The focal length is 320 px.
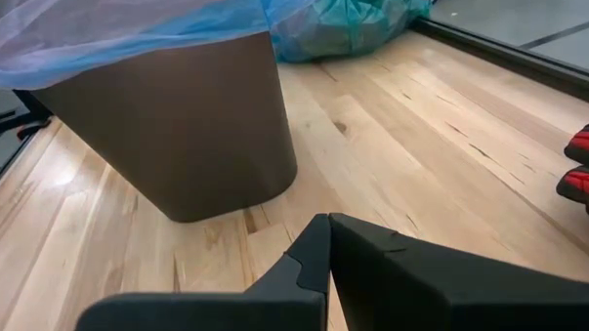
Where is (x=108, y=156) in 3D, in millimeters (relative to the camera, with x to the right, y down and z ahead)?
(-146, -7, 248)

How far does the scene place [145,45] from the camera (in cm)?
17.4

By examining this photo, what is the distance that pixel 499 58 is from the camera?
40.9 centimetres

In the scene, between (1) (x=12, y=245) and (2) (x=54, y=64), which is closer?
(2) (x=54, y=64)

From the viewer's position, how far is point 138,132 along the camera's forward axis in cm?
22.7

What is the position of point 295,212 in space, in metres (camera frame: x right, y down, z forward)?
(0.001, 0.044, 0.294)

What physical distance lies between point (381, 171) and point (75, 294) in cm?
30.6

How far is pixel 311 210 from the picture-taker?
11.46 inches

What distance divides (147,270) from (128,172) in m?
0.092

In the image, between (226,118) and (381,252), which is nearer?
(381,252)

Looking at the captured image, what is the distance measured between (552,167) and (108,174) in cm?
50.0

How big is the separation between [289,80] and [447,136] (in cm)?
27.4

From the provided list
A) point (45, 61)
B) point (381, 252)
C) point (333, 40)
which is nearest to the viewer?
point (381, 252)

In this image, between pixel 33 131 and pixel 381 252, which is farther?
pixel 33 131

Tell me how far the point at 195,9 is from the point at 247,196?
0.176m

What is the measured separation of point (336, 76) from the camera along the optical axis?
0.486 m

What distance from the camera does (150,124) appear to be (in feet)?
0.736

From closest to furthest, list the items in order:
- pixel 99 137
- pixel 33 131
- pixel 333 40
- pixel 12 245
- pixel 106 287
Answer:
pixel 99 137 < pixel 106 287 < pixel 12 245 < pixel 333 40 < pixel 33 131

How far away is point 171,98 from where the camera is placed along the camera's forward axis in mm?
213

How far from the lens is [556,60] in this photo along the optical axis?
357 mm

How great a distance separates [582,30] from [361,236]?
9.131 ft

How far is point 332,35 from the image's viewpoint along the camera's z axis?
48.9 centimetres

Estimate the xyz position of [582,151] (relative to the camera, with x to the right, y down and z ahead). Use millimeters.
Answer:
(194, -9, 209)
